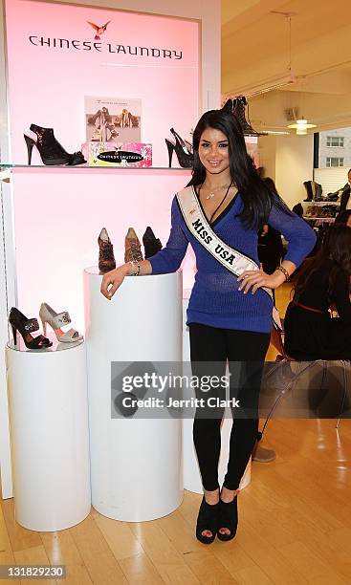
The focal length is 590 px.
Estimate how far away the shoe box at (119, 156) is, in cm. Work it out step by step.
Edges: (87, 154), (152, 156)
Physical size across the view ≈ 30.9 cm
Size in the image = √((152 − 87)² + (156 − 154)²) = 65 px
Depth = focal length × physical size / size in the image = 590 × 30.9 / 65 = 280.5 cm
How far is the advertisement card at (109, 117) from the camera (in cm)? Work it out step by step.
Edges: (85, 120), (141, 120)
Physical size across the view ≈ 28.0 cm
Size in the image = 141 − 85 = 56 px
Depth = focal length × physical size / size in the image = 590 × 28.0 / 56 = 295.0 cm
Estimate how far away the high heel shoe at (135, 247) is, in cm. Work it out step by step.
Edges: (131, 227), (134, 261)
Physical size across the view ≈ 15.6 cm
Size in the image = √((134 − 131)² + (261 − 227)²) = 34 px
Depth = focal length × physical size / size in the image = 590 × 15.6 / 34 = 270.7 cm
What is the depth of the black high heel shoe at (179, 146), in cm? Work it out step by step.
Edges: (174, 129), (180, 167)
Physical size across the view ≈ 19.5 cm
Size in the image = √((180 − 174)² + (167 − 129)²) = 38 px
Depth = focal length × physical size / size in the image = 590 × 19.5 / 38 = 302.8 cm
